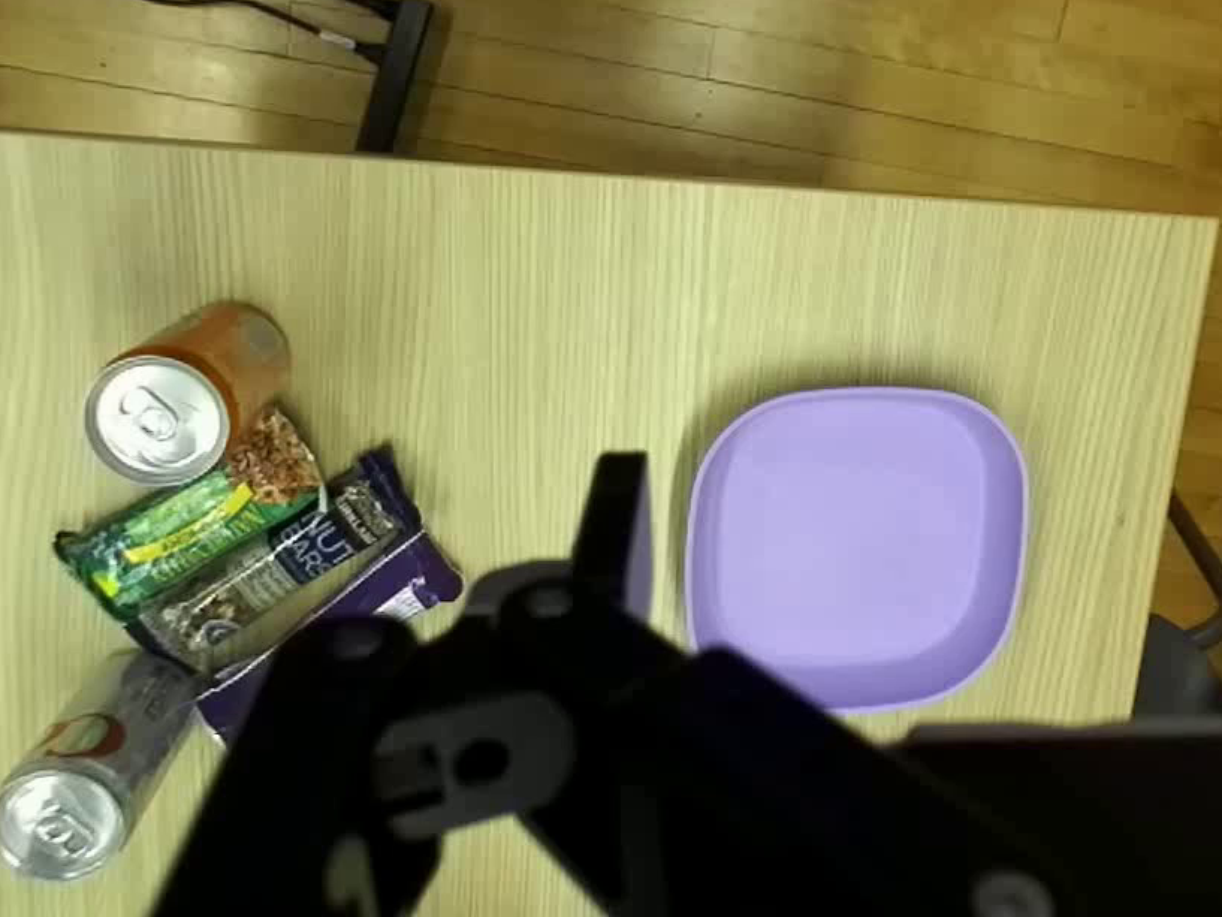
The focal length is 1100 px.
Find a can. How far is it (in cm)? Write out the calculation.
Pixel: (74, 795)
Endpoints: (42, 736), (149, 799)
Size in pixels = sqrt((149 - 42)**2 + (799 - 736)**2) = 124 px
Actual size ~ 5.3 cm
Distance = focal length * actual size / size in pixels = 1100 * 5.3 / 124 = 47.0 cm
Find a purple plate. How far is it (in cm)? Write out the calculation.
Pixel: (857, 507)
Endpoints: (688, 536), (1021, 560)
Size in pixels = sqrt((1021 - 688)**2 + (560 - 536)**2) = 334 px
Actual size ~ 18.6 cm
Distance = focal length * actual size / size in pixels = 1100 * 18.6 / 334 = 61.3 cm
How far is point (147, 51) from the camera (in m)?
1.180
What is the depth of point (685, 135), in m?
1.345
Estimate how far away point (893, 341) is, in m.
0.579
